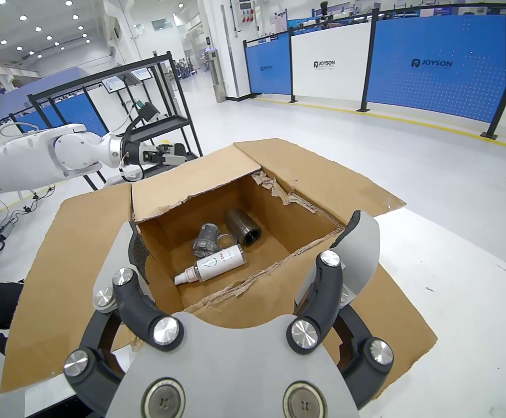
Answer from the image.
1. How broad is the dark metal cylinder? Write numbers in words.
Five centimetres.
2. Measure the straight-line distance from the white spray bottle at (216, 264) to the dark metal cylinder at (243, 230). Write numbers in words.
Eight centimetres.
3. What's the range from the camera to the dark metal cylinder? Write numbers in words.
Thirty-seven centimetres.
